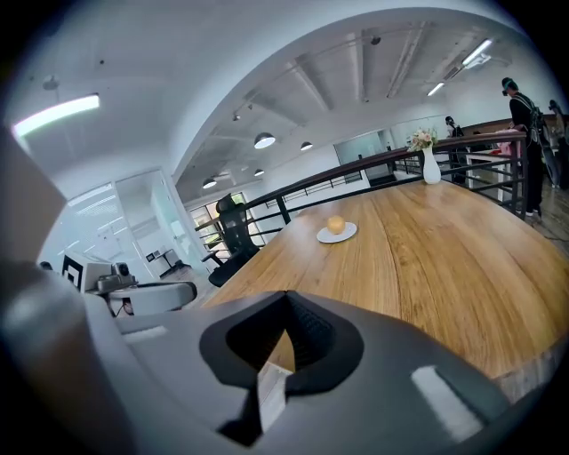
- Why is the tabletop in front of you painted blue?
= The tabletop isn't blue; it's a brown wood-grain surface.
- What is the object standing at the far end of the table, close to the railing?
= It is a white vase holding flowers.
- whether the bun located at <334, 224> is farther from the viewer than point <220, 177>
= no
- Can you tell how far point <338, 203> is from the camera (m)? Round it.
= 0.9
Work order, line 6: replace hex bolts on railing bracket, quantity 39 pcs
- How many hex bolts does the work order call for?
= 39 pcs
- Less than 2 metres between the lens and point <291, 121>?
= no
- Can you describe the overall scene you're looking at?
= You are looking over a wooden table in a bright, open indoor space with white walls and ceiling lights. A few items sit on the table, with a dark railing running behind it. There are people in the background on the right and a glass-walled area on the left.
